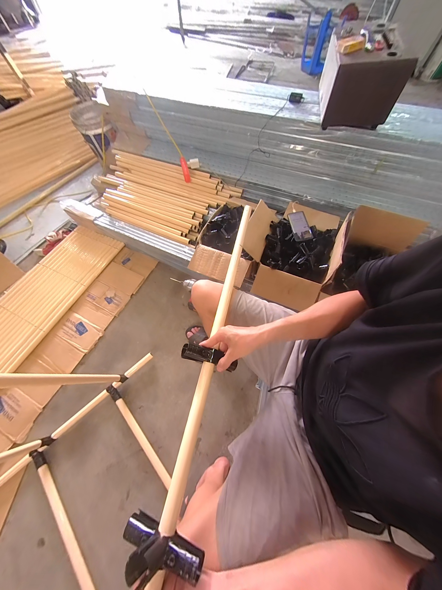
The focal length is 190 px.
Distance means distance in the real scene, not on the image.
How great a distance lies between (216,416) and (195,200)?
3.848 feet

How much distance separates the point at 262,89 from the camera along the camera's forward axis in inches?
42.97

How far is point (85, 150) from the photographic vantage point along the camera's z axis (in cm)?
167.9

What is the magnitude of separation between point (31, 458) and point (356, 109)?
2.01m

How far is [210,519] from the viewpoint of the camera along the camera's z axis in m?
0.37

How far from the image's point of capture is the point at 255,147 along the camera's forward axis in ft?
3.67

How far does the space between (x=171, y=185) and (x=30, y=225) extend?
1.04 meters

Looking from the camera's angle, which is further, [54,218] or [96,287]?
[54,218]

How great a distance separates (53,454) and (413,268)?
125.7 centimetres

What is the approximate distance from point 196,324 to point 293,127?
113.7 centimetres

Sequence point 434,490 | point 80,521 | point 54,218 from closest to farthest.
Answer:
point 434,490, point 80,521, point 54,218

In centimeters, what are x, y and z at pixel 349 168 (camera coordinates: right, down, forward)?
(70.3, -69.3, 105.0)

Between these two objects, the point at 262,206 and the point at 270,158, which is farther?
the point at 270,158

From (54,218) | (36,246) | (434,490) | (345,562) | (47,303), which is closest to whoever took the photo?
(434,490)

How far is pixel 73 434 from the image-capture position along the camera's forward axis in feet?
2.65

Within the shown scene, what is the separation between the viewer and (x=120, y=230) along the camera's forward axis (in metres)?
1.10

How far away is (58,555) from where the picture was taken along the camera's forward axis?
659 millimetres

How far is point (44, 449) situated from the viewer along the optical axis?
77.3 centimetres

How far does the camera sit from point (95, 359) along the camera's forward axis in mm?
939

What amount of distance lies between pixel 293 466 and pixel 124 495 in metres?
0.71

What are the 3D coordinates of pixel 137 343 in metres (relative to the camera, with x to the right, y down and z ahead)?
(-0.430, 0.250, 0.985)

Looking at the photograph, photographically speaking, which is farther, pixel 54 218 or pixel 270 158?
pixel 54 218

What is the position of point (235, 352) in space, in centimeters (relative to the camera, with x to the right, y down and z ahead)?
(2.9, 11.9, 39.3)
